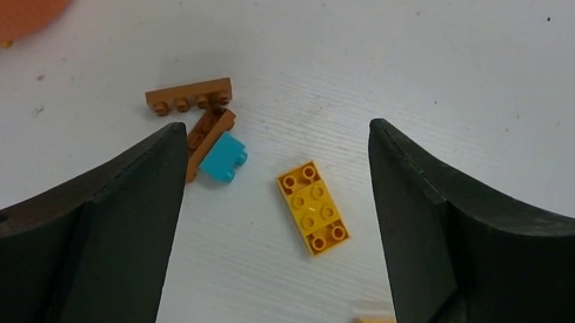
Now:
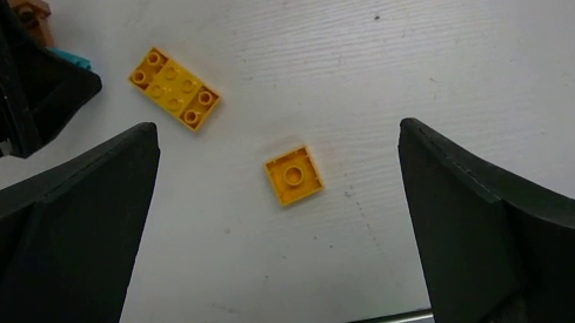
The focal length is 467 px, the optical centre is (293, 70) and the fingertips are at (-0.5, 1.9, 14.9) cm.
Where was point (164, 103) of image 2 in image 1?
[298, 217]
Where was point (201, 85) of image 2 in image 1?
[338, 218]
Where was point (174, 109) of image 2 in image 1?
[305, 227]
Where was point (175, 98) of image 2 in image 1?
[312, 218]
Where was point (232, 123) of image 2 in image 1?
[342, 263]
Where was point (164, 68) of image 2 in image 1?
[312, 185]
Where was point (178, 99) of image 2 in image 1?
[314, 220]
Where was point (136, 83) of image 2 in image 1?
[284, 186]
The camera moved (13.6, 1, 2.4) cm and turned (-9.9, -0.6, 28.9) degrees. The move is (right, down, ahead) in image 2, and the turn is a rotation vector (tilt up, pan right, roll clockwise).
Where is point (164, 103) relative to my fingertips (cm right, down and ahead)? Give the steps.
In image 1: (298, 217)
Lens distortion: small
Corrected for the turn = (298, 217) rotated by (9.9, 0.6, -28.9) degrees = (351, 114)
Parallax in x = 351 − 164 = 187 px
Pixels from centre = 351 − 293 = 58 px
Depth = (focal length × move right − pixels from centre × move ahead) ÷ parallax = (467 × 13.6 − 58 × 2.4) ÷ 187 = (6351.2 − 139.2) ÷ 187 = 6212 ÷ 187 = 33.2 cm
Right of the camera = (x − centre x) × depth ÷ focal length = (164 − 293) × 33.2 ÷ 467 = -9.2 cm
Down from the camera = (y − centre y) × depth ÷ focal length = (103 − 70) × 33.2 ÷ 467 = 2.3 cm
From the fingertips = (right, down, depth) − fingertips = (-9.2, 2.3, 33.2) − (-0.5, 1.9, 14.9) = (-8.7, 0.4, 18.3) cm
Is that point where the fingertips would close? no
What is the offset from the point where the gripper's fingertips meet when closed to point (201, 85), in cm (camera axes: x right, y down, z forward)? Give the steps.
In image 1: (338, 218)
Lens distortion: small
Corrected for the turn = (338, 218) rotated by (9.9, 0.6, -28.9) degrees = (386, 97)
Parallax in x = 386 − 201 = 185 px
Pixels from centre = 386 − 293 = 93 px
Depth = (focal length × move right − pixels from centre × move ahead) ÷ parallax = (467 × 13.6 − 93 × 2.4) ÷ 185 = (6351.2 − 223.2) ÷ 185 = 6128 ÷ 185 = 33.1 cm
Right of the camera = (x − centre x) × depth ÷ focal length = (201 − 293) × 33.1 ÷ 467 = -6.5 cm
Down from the camera = (y − centre y) × depth ÷ focal length = (85 − 70) × 33.1 ÷ 467 = 1.1 cm
From the fingertips = (right, down, depth) − fingertips = (-6.5, 1.1, 33.1) − (-0.5, 1.9, 14.9) = (-6.0, -0.8, 18.2) cm
Is that point where the fingertips would close? no
